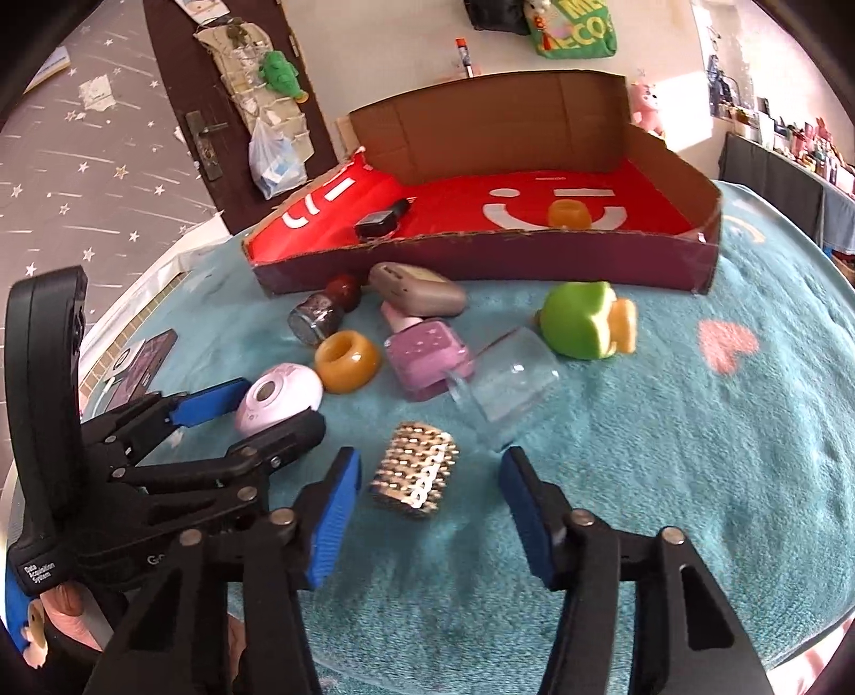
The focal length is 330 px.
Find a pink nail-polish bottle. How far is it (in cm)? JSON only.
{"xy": [422, 348], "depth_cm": 15.4}
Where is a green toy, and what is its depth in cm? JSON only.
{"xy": [583, 319], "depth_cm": 13.0}
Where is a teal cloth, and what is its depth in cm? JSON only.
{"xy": [648, 440], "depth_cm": 11.2}
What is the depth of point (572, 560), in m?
0.062
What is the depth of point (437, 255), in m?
0.195
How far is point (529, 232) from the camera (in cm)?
16.1
